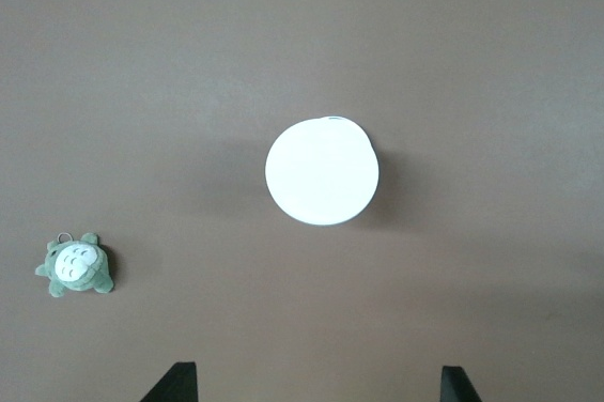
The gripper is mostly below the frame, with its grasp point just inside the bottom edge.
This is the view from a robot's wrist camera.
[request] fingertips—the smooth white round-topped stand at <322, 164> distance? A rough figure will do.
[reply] 29 cm
